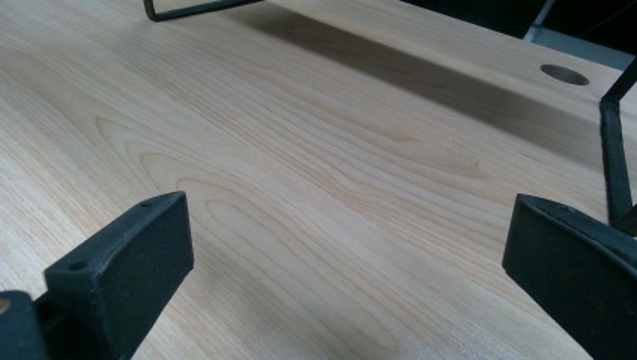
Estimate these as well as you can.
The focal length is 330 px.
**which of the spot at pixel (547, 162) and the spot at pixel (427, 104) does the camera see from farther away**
the spot at pixel (427, 104)

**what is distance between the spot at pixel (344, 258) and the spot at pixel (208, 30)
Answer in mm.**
Around 383 millimetres, point to point.

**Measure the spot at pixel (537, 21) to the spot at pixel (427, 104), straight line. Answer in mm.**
About 1279 millimetres, straight-line.

